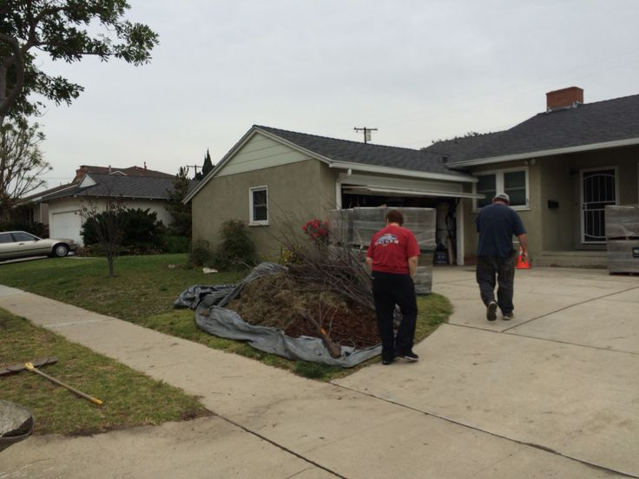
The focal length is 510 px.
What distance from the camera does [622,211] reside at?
11.0 m

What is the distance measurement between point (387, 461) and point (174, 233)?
24.2 metres

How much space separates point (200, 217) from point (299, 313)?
37.8 ft

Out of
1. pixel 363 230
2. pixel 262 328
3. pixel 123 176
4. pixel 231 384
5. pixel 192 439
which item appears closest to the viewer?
pixel 192 439

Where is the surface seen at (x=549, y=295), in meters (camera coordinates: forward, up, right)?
(8.66, -0.94, 3.87)

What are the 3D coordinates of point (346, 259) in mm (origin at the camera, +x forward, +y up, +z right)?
(7934, -301, 422)

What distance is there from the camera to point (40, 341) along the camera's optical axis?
23.7 feet

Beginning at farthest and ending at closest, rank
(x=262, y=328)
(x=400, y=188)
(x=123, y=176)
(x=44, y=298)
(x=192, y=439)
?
1. (x=123, y=176)
2. (x=400, y=188)
3. (x=44, y=298)
4. (x=262, y=328)
5. (x=192, y=439)

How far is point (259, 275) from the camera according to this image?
8742mm

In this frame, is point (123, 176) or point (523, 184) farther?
point (123, 176)

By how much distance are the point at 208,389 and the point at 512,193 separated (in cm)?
1283

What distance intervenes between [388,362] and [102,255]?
20.5 m

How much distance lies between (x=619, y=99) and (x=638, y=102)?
4.19ft

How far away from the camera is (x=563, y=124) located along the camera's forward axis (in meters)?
16.0

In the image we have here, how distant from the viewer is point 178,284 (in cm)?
1203

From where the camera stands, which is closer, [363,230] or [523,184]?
[363,230]

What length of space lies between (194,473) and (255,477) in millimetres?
423

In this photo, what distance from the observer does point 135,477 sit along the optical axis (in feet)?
10.9

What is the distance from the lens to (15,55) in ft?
27.3

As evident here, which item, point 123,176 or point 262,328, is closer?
point 262,328

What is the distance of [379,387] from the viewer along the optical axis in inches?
195

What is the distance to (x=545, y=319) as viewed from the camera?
274 inches

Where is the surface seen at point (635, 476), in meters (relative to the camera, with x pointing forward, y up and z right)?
(3.08, -1.42, 1.90)
